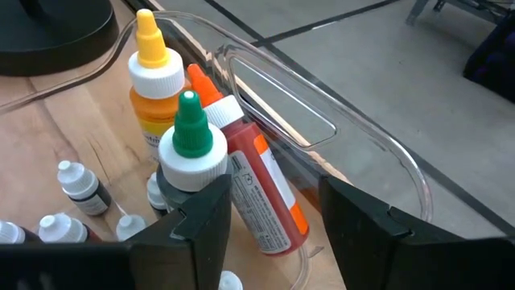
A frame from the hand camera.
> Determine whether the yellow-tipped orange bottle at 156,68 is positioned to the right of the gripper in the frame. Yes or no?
No.
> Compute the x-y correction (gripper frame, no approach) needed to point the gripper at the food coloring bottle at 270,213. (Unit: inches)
0.1 in left and 0.9 in down.
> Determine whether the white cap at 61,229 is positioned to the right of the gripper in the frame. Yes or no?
No.
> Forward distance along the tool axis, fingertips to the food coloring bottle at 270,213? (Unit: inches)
0.6 in.
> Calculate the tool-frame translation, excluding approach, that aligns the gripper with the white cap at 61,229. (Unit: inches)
4.3 in left and 1.3 in down.
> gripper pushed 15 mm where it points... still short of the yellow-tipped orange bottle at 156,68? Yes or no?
Yes.
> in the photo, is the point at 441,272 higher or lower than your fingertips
Lower.
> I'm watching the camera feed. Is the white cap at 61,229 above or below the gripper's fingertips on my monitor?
Below.
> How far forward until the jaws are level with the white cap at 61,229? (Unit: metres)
0.012 m.
